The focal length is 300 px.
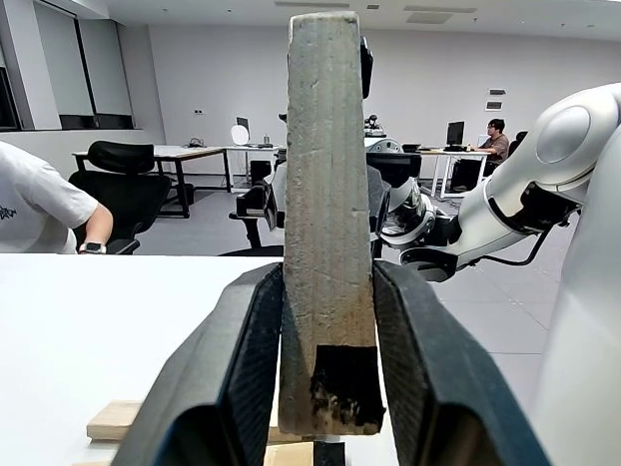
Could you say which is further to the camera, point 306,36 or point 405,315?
point 306,36

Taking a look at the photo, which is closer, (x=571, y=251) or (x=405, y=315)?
(x=405, y=315)

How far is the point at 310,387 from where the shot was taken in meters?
0.083

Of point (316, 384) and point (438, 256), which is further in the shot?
point (438, 256)

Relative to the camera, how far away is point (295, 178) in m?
0.107

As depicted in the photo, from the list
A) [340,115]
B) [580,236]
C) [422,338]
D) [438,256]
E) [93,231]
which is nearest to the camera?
[422,338]

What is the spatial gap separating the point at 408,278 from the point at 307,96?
0.262ft

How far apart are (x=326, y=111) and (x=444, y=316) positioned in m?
0.084

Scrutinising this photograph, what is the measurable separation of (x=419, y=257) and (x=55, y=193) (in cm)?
103.9

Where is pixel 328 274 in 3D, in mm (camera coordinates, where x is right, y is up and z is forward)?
(6, -13, 93)

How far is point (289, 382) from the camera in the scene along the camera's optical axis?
0.084m

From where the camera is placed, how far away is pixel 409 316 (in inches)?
2.45

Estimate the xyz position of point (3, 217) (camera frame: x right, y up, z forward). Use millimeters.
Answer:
(-867, 44, 870)

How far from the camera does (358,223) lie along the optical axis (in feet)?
0.321

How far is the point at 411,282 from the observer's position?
0.074 meters

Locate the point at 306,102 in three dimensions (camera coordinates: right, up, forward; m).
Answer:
(-0.002, 0.049, 0.116)

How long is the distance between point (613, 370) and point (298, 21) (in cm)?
25.7

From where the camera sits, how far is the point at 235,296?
0.073m

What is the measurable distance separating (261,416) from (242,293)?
1.08 inches

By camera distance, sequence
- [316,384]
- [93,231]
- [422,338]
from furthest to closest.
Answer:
1. [93,231]
2. [316,384]
3. [422,338]

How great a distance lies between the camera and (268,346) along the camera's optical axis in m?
0.073

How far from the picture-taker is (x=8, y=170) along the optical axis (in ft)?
2.816
